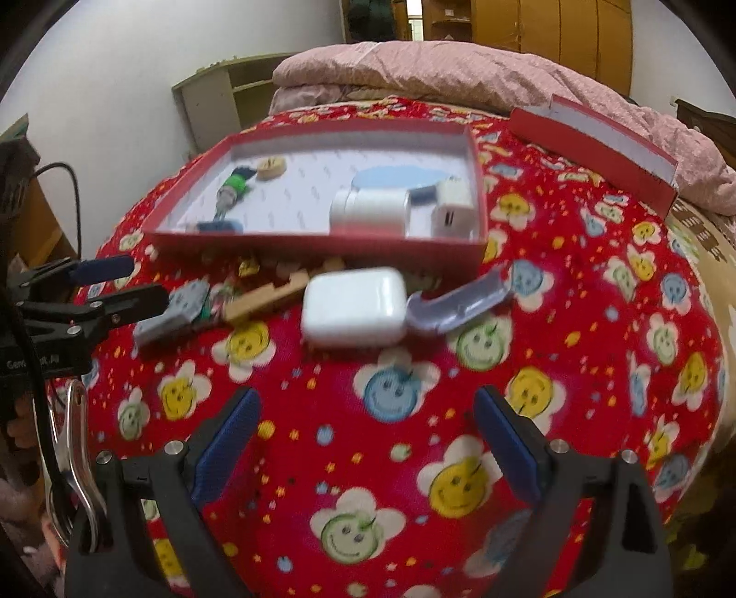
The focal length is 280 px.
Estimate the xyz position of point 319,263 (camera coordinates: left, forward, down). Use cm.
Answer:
(3.1, 17.5, -2.8)

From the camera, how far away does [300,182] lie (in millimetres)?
234

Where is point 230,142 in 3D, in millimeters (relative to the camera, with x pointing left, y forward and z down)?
(170, 274, -205)

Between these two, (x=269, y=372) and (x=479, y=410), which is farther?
(x=269, y=372)

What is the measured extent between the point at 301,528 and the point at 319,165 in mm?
284

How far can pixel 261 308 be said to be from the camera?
0.512ft

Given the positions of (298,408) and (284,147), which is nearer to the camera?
(298,408)

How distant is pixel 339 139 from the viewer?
26.1cm

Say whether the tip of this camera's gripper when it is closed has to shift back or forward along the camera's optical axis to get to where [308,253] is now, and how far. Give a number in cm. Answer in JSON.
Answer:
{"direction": "forward", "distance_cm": 4.0}

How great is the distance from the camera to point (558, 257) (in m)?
0.157

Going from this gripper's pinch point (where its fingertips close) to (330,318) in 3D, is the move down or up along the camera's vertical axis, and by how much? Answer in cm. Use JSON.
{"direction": "up", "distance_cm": 3.2}

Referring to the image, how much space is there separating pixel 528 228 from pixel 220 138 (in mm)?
1550

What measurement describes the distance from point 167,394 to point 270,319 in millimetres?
85

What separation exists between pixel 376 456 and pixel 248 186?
0.847 feet

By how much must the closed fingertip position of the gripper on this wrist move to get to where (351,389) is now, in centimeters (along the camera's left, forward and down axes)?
(0.9, 0.6, 0.3)

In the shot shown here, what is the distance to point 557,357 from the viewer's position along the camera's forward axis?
126 mm

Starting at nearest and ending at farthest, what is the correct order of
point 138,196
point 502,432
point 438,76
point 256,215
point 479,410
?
point 502,432
point 479,410
point 256,215
point 438,76
point 138,196

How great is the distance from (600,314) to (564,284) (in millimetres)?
31

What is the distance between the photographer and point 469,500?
98 millimetres

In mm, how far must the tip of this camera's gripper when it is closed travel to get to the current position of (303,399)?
35

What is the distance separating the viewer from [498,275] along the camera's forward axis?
0.153 meters

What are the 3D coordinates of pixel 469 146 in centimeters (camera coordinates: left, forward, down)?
(-9.4, 21.9, -15.0)

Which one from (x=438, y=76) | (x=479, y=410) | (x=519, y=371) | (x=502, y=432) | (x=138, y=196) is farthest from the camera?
(x=138, y=196)

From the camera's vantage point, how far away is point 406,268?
0.546ft

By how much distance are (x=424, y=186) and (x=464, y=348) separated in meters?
0.122

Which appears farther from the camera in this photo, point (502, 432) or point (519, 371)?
point (519, 371)

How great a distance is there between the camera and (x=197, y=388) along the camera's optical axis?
0.139m
